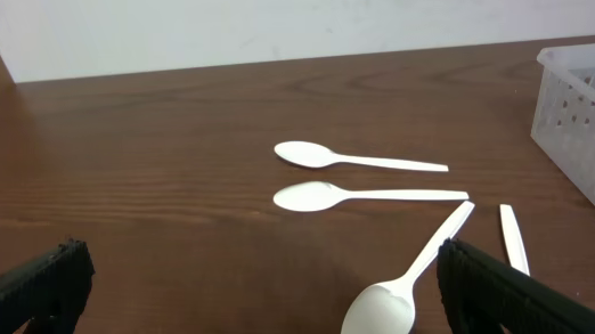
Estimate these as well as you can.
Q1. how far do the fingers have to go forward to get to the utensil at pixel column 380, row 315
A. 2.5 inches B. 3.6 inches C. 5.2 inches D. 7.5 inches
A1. B

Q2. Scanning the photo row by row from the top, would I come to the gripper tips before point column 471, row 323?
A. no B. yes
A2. B

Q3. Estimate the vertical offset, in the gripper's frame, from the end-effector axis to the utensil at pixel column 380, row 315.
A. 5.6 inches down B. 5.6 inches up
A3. A

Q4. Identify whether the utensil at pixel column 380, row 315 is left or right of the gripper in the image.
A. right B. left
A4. A

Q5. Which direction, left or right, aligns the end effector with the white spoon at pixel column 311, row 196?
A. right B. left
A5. A

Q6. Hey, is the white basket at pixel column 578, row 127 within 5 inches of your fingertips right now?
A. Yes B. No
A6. B

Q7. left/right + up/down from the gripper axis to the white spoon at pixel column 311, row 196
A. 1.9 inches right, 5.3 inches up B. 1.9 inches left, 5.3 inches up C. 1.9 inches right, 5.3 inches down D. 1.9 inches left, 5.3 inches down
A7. C

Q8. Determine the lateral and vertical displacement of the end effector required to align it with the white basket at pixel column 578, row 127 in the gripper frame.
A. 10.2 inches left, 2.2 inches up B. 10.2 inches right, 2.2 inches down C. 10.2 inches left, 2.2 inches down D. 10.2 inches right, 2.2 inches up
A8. B

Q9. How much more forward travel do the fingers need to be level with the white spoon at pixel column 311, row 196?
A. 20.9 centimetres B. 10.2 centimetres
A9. A

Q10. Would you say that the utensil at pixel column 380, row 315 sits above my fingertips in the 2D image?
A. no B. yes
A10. A

